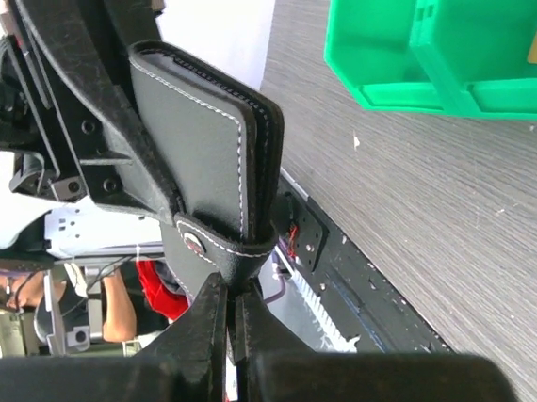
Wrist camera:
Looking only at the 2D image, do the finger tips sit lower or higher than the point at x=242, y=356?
higher

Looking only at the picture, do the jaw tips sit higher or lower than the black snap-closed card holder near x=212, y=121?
lower

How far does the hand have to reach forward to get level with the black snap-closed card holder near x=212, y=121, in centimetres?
1.3 cm

